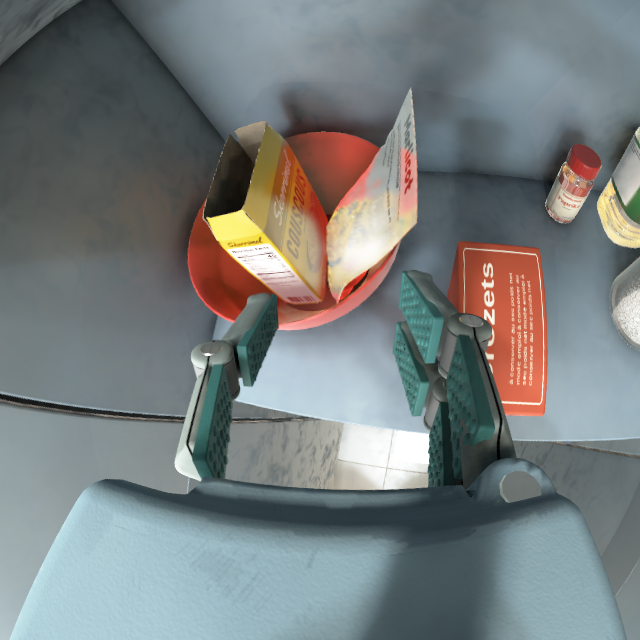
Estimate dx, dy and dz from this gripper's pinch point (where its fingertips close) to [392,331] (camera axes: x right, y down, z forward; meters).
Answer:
(0.069, 0.008, 0.185)

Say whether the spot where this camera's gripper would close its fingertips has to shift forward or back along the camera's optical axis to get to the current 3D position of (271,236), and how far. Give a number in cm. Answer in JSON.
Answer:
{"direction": "forward", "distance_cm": 9.0}

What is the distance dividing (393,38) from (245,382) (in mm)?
309

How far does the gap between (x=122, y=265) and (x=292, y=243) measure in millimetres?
166

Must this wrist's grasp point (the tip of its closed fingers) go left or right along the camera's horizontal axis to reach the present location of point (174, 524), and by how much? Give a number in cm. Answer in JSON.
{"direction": "left", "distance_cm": 2.6}

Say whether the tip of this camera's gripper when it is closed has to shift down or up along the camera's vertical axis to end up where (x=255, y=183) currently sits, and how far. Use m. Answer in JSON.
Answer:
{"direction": "up", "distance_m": 0.104}

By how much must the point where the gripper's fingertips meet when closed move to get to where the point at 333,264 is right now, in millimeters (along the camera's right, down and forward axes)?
(5, -56, 153)

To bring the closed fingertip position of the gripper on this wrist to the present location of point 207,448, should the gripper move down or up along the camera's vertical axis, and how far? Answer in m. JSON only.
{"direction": "down", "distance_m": 0.025}

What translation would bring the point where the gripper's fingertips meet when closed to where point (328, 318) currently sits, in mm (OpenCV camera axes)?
(0, -5, 123)

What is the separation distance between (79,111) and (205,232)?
19.8 cm

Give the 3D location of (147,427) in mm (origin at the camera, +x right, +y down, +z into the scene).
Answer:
(-187, 117, 279)

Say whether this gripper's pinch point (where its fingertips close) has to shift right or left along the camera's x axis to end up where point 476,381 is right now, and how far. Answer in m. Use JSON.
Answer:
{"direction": "right", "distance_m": 0.028}

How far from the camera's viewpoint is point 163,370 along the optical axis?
0.305m

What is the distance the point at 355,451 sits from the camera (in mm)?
1100

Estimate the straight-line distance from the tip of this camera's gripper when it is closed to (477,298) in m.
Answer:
0.085

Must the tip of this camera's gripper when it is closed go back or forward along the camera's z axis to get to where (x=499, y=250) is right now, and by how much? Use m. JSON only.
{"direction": "forward", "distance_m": 0.026}

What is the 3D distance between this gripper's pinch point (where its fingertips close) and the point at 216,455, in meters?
0.077

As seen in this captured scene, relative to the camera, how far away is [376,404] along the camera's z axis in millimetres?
298

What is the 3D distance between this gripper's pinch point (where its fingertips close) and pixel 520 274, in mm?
115

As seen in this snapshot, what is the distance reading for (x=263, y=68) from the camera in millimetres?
241
